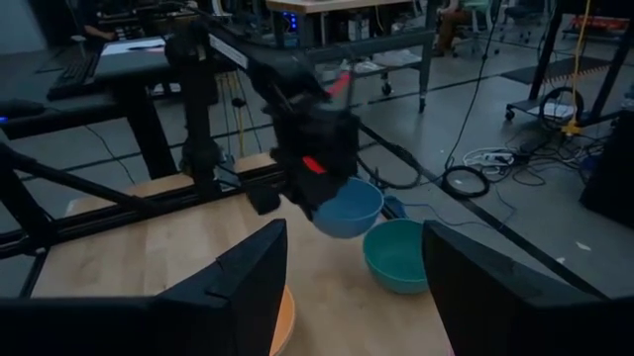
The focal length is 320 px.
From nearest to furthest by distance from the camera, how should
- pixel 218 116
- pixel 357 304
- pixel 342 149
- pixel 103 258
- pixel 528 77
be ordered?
1. pixel 342 149
2. pixel 357 304
3. pixel 103 258
4. pixel 218 116
5. pixel 528 77

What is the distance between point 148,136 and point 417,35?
237.9 cm

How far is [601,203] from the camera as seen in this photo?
5.847 ft

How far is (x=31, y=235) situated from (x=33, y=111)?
389mm

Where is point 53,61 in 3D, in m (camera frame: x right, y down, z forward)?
(-3.629, -1.617, 4.353)

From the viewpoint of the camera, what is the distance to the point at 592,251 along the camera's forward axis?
1.582 m

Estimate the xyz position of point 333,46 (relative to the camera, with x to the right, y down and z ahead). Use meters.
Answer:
(0.101, -0.969, 2.338)

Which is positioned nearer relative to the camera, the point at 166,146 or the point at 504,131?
the point at 166,146

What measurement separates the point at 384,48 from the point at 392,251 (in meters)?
2.354

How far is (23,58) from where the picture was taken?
4541 mm

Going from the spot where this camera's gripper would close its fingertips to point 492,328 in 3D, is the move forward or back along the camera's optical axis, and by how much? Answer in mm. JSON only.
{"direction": "back", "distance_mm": 44}

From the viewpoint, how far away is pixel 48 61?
4.376 metres

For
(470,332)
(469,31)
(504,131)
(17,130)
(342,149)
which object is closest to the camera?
(470,332)

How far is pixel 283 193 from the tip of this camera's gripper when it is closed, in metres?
0.414

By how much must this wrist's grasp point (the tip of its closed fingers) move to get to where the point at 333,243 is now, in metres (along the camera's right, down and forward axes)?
(0.019, 0.116, 0.570)

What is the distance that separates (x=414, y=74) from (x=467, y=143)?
5.131 ft

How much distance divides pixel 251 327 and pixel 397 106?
11.155ft

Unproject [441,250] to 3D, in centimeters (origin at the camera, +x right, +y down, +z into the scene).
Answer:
(3.3, 1.9, 8.7)

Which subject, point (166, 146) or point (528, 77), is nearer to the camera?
point (166, 146)

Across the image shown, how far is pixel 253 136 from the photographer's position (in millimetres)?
2771

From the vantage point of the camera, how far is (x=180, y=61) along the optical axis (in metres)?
0.559

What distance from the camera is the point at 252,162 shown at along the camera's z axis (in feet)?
3.137

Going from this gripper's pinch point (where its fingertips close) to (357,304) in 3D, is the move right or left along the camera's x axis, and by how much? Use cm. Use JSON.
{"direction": "right", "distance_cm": 5.5}

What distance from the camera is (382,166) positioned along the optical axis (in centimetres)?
235.8

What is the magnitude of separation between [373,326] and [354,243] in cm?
18.9

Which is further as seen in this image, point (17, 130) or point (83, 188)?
point (17, 130)

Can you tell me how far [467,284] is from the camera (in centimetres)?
7.4
